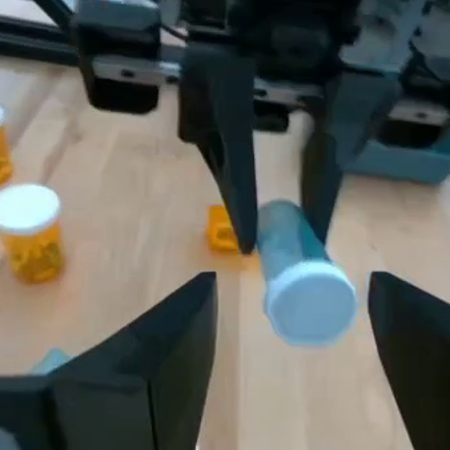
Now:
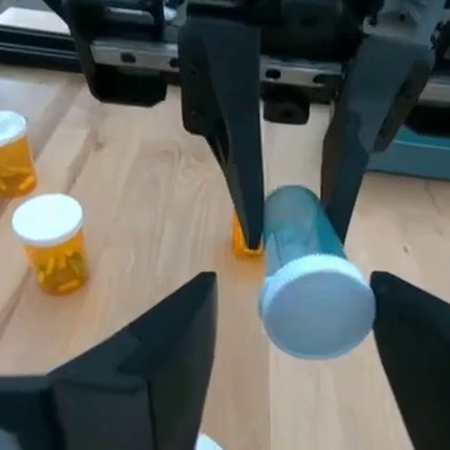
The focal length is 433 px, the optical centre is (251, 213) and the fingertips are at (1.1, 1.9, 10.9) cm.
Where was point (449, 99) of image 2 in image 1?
[412, 117]
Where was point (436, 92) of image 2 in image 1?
[402, 111]
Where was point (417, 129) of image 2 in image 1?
[384, 141]
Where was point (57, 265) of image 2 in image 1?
[33, 254]
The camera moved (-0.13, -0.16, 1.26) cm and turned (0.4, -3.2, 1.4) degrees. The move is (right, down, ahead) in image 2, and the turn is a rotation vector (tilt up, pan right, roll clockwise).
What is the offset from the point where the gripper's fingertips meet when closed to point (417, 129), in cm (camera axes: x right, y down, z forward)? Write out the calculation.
Same point in image 1: (384, 141)
Lens distortion: too large to triangulate
Depth ≈ 21.0 cm
Right of the camera = (x - centre x) * depth / focal length = (417 - 251) * 21.0 / 433 = 8.1 cm
Down from the camera = (y - centre y) * depth / focal length = (129 - 213) * 21.0 / 433 = -4.1 cm
From the fingertips = (right, down, depth) - fingertips = (8.1, -4.1, 21.0) - (1.1, 1.9, 10.9) = (7.0, -6.0, 10.1) cm
Between the fingers? no
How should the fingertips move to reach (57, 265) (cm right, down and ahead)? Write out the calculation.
Same point in image 1: (33, 254)
Lens distortion: small
Corrected for the turn = (33, 254) rotated by (-0.4, 3.2, -1.4) degrees = (63, 261)
Shift in x = 63 - 57 = 6 px, too small to triangulate
Depth ≈ 30.4 cm
Right of the camera = (x - centre x) * depth / focal length = (57 - 251) * 30.4 / 433 = -13.6 cm
Down from the camera = (y - centre y) * depth / focal length = (265 - 213) * 30.4 / 433 = 3.7 cm
From the fingertips = (right, down, depth) - fingertips = (-13.6, 3.7, 30.4) - (1.1, 1.9, 10.9) = (-14.7, 1.8, 19.5) cm
Between the fingers? no
